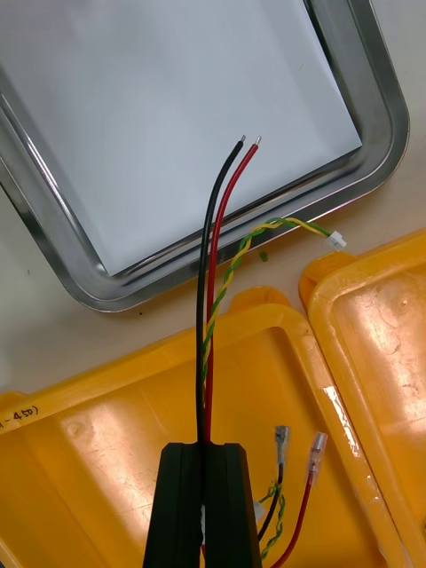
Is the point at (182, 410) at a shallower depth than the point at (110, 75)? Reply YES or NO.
NO
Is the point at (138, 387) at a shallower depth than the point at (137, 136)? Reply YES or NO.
NO
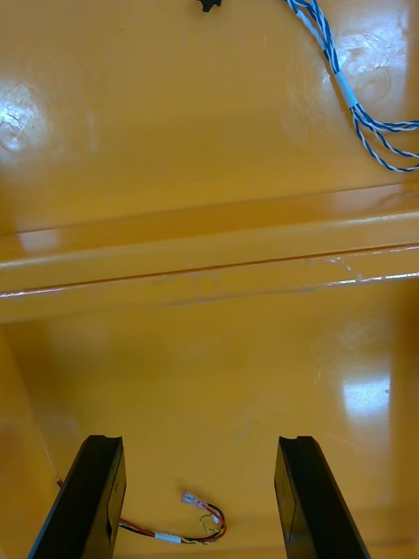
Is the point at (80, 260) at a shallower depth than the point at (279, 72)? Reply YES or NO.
YES
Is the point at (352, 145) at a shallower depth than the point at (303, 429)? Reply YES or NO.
YES
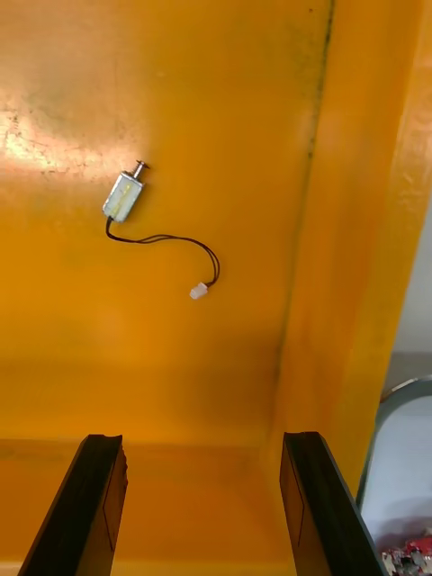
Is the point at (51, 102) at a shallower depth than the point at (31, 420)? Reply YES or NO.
YES
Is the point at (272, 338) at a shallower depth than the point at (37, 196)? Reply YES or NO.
NO
